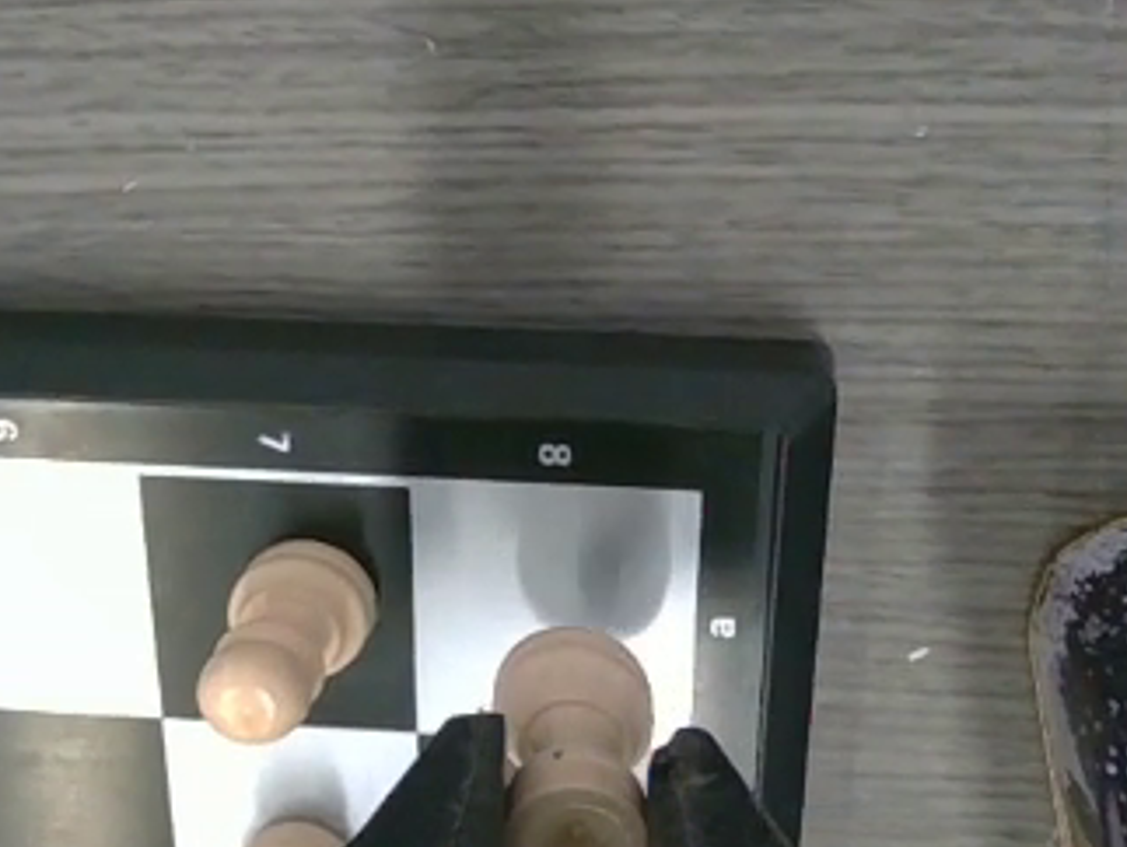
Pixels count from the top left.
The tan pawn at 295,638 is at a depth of 0.158 m.
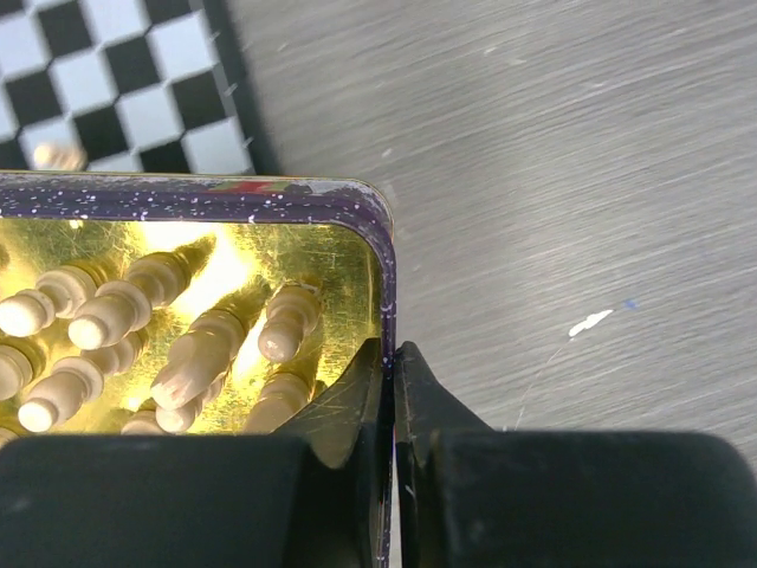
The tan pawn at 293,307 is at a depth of 0.156 m.
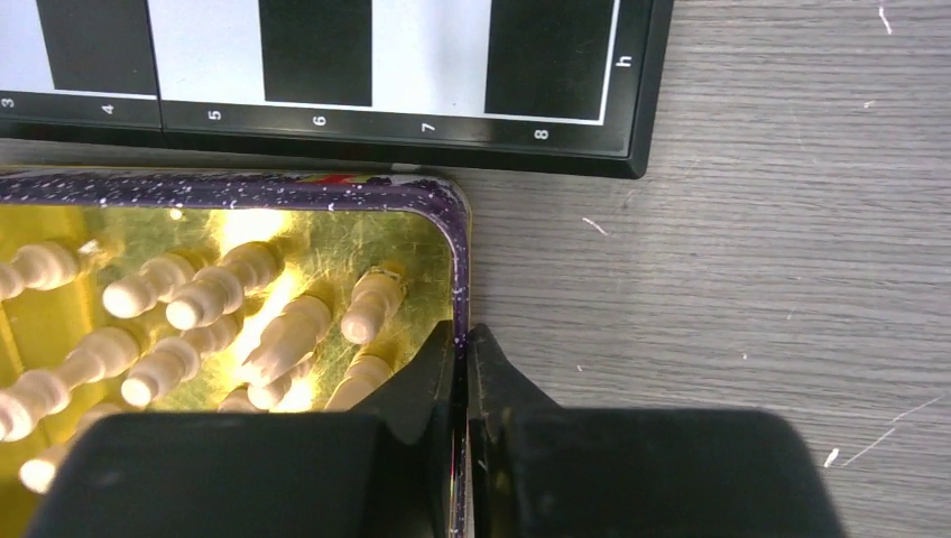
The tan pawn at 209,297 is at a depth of 0.145 m.
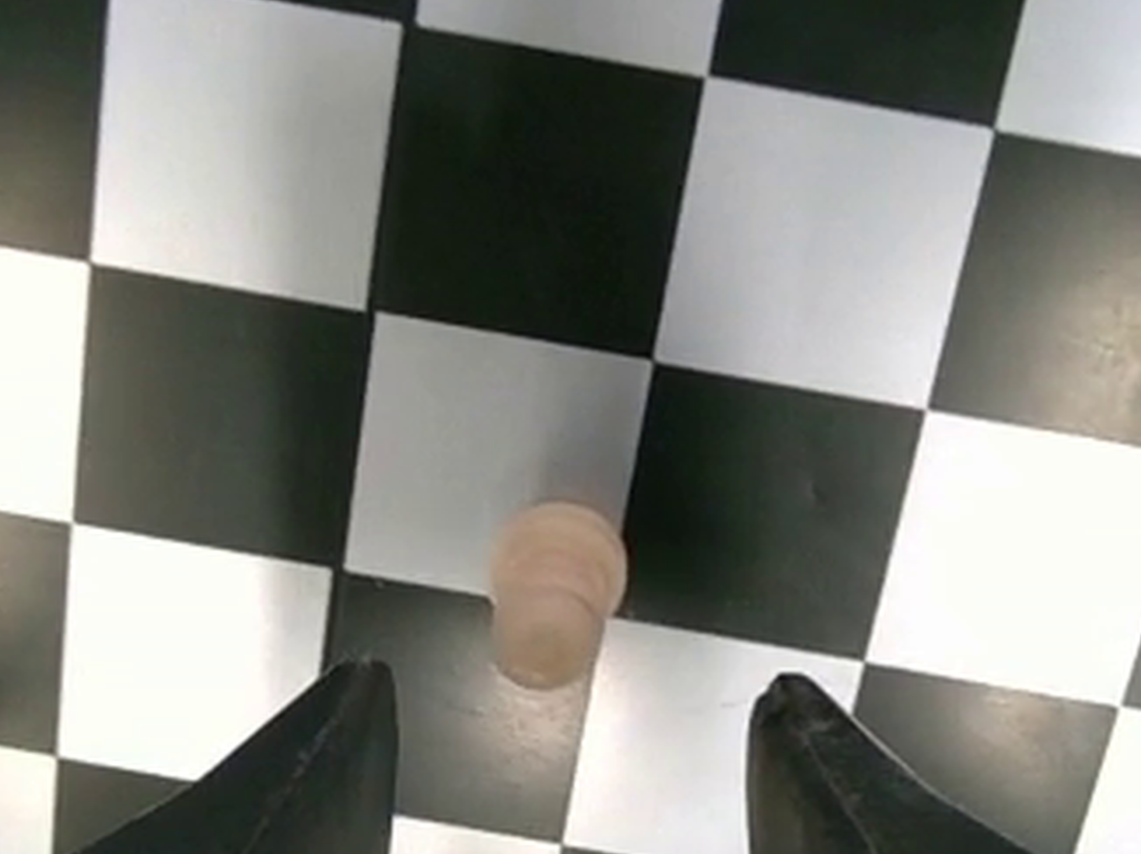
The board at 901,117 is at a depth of 0.163 m.
